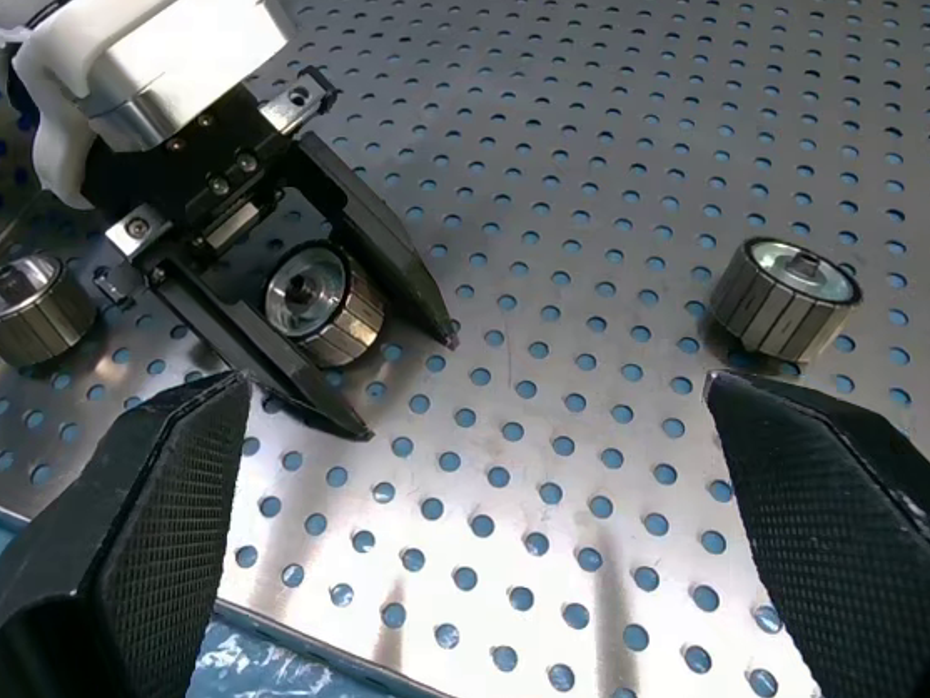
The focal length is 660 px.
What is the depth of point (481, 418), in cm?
20.5
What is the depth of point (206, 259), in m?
0.20
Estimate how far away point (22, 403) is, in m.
0.22
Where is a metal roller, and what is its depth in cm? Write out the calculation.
Location: (782, 296)
Edges: (731, 261), (832, 338)
Span in pixels = sqrt((832 - 731)^2 + (338 - 261)^2) = 127 px
Real span ≈ 3.6 cm
Depth = focal length * real span / span in pixels = 660 * 3.6 / 127 = 18.7 cm
